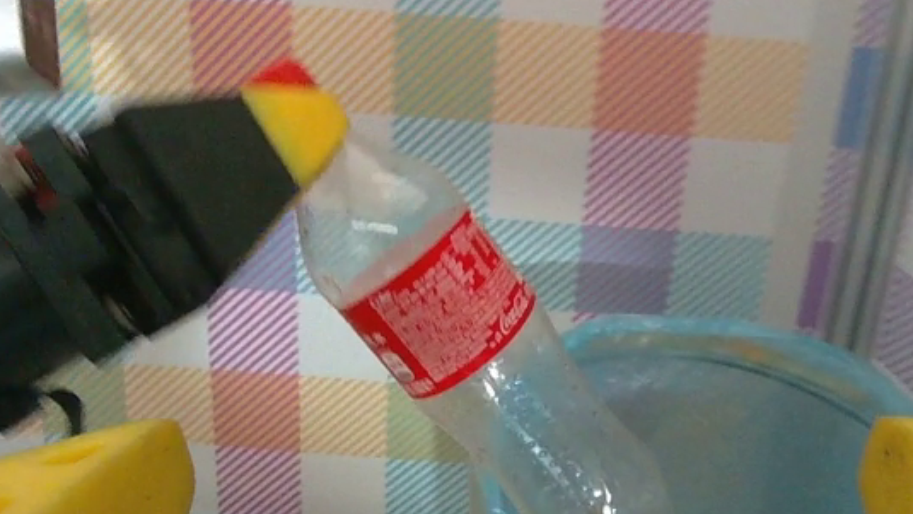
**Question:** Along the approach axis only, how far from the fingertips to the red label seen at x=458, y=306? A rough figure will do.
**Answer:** ~12 cm

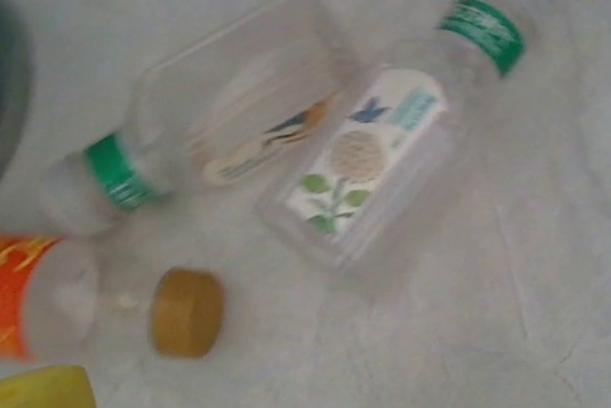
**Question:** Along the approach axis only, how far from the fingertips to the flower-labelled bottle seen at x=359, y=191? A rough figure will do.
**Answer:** ~14 cm

